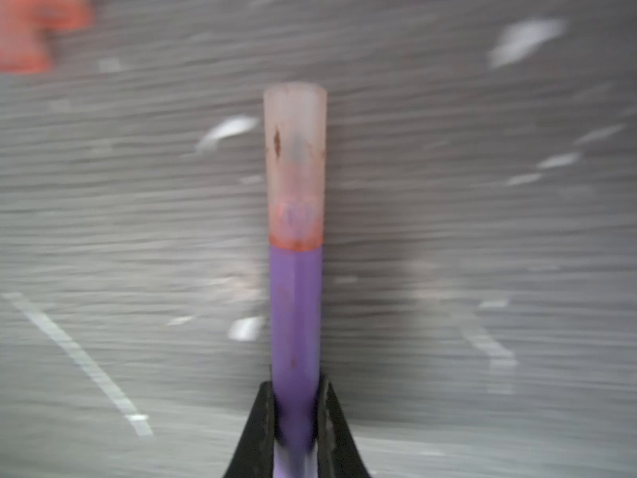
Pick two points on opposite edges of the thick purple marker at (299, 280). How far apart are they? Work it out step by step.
True size ≈ 1.4 cm
Opposite edges: (270, 280), (321, 280)
Size in pixels = 321 - 270 = 51 px
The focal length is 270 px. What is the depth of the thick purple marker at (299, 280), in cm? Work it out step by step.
Depth = focal length * true size / size in pixels = 270 * 1.4 / 51 = 7.4 cm
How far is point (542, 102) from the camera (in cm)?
6.4
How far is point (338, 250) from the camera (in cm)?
8.2
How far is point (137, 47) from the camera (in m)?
0.07
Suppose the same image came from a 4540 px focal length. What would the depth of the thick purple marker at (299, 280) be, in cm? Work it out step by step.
Depth = focal length * true size / size in pixels = 4540 * 1.4 / 51 = 124.6 cm
